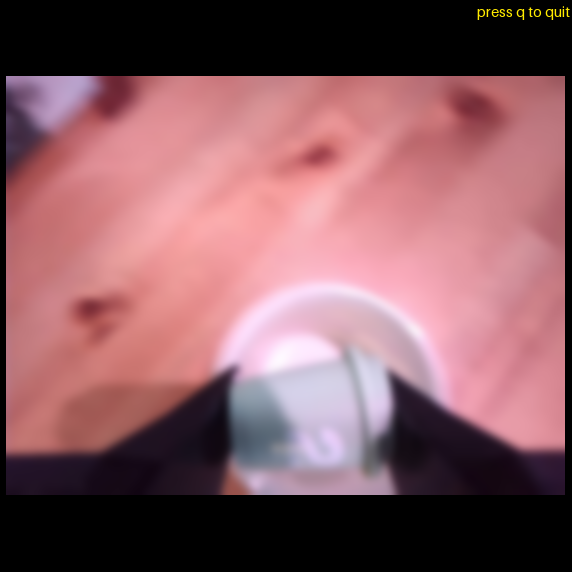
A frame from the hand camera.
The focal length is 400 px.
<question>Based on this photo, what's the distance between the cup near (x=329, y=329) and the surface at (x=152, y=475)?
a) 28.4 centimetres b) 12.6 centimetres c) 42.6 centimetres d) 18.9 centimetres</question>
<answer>b</answer>
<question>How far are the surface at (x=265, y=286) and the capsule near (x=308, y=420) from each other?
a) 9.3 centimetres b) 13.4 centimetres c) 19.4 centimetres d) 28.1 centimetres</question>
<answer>b</answer>
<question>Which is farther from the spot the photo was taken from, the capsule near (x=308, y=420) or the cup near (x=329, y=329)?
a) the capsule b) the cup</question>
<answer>b</answer>
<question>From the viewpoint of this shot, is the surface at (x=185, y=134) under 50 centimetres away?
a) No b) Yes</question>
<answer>b</answer>
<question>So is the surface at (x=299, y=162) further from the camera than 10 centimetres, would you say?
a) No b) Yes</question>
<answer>b</answer>
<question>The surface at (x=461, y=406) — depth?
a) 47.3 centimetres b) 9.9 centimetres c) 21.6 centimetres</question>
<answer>c</answer>
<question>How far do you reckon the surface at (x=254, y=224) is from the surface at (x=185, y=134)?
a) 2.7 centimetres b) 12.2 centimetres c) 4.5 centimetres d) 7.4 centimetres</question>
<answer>d</answer>
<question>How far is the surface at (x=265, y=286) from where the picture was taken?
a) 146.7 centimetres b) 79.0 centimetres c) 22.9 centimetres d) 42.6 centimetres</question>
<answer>c</answer>
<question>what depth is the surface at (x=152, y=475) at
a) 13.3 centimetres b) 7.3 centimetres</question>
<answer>b</answer>
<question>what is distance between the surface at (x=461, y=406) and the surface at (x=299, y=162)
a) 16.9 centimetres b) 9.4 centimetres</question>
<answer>a</answer>
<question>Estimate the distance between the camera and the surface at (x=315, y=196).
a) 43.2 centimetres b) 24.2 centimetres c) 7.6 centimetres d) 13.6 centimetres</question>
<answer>b</answer>
